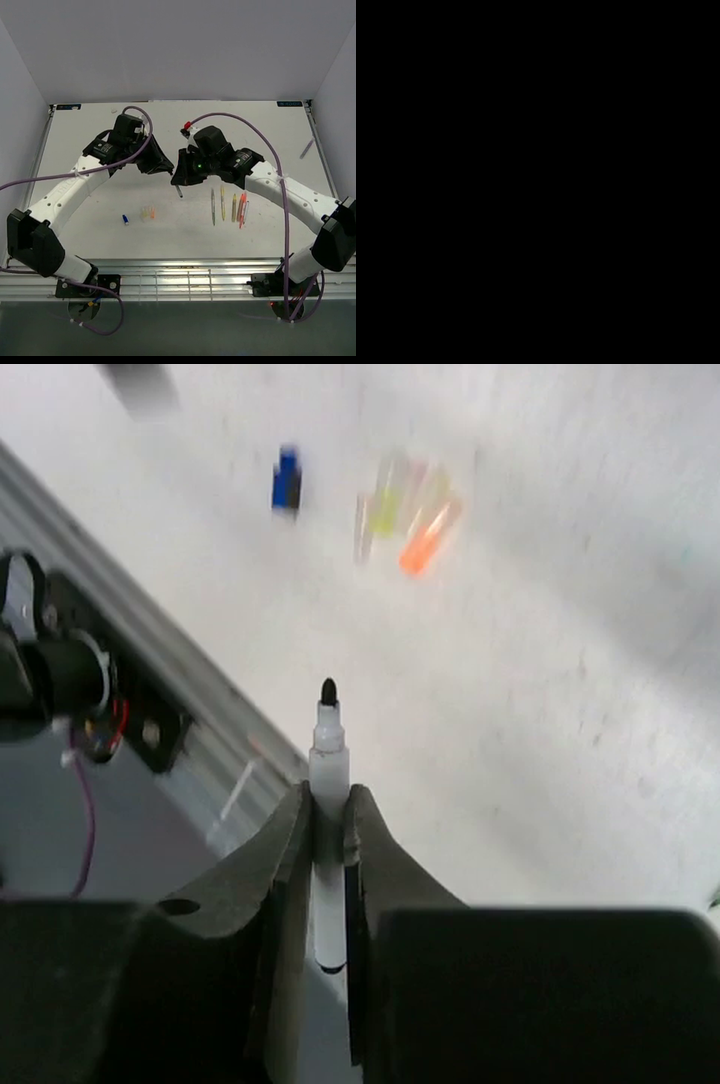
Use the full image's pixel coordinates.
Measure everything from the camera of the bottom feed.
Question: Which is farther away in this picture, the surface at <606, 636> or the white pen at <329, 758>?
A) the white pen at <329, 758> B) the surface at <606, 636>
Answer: B)

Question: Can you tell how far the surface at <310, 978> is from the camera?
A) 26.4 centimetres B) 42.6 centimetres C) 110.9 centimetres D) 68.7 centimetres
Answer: B)

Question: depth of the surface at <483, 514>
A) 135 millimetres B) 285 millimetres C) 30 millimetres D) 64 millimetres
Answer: B)

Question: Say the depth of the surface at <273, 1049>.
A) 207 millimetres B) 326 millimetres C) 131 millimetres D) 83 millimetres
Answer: D)

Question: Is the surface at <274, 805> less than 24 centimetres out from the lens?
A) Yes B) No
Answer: B)

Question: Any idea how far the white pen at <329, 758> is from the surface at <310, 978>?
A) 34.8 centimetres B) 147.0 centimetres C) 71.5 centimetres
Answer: A)

